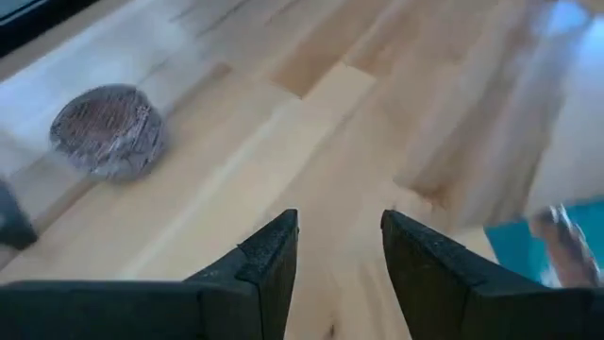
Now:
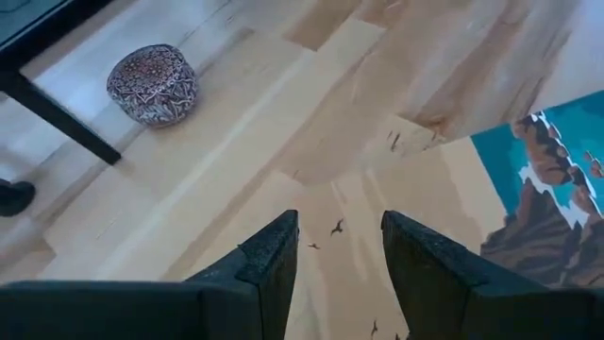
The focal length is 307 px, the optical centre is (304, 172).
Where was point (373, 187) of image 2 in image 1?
[374, 281]
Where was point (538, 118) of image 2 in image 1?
[559, 215]
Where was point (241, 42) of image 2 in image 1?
[218, 80]
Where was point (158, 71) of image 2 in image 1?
[116, 120]
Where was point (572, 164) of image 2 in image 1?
[599, 273]
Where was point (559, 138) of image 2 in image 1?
[582, 239]
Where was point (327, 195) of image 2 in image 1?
[320, 288]
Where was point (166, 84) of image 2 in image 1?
[126, 136]
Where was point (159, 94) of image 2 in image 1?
[116, 148]
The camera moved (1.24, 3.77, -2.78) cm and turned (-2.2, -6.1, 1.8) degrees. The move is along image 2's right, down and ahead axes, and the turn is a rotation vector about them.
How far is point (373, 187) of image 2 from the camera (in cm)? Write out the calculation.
Same point in image 1: (374, 281)
Lens distortion: small
With the camera's turn undone = (374, 281) rotated by (2.2, 6.1, -1.8) degrees = (412, 268)
Disparity in y = 268 − 187 = 81 px
Pixels from centre = 268 − 172 = 96 px
Depth = (focal length × move down − pixels from centre × move ahead) / disparity = (307 × 3.77 − 96 × (-2.78)) / 81 = (1157.39 − (-266.88)) / 81 = 1424.27 / 81 = 17.6 cm
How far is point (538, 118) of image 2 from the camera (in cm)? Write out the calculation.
Same point in image 1: (559, 215)
Lens distortion: small
With the camera's turn undone = (559, 215) rotated by (2.2, 6.1, -1.8) degrees = (620, 197)
Disparity in x = 620 − 538 = 82 px
Pixels from centre = 620 − 304 = 316 px
Depth = (focal length × move right − pixels from centre × move ahead) / disparity = (307 × 1.24 − 316 × (-2.78)) / 82 = (380.68 − (-878.48)) / 82 = 1259.16 / 82 = 15.4 cm
